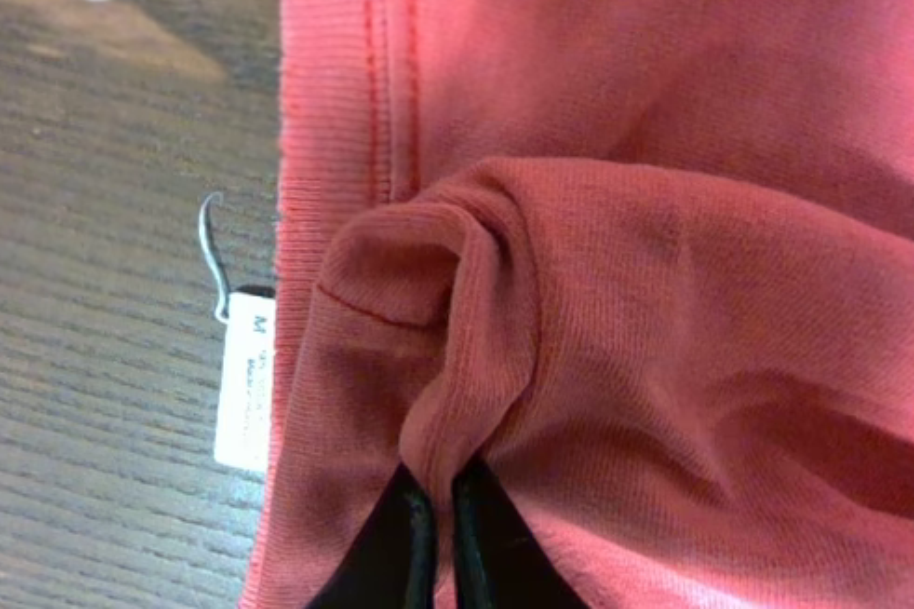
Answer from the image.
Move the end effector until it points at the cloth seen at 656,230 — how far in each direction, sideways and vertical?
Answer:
3.2 centimetres to the right / 3.9 centimetres up
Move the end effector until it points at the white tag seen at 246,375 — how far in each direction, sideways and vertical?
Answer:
3.3 centimetres to the left / 1.1 centimetres up
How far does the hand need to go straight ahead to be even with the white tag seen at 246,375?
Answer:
1.5 centimetres
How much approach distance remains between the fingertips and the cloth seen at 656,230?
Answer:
1.2 centimetres
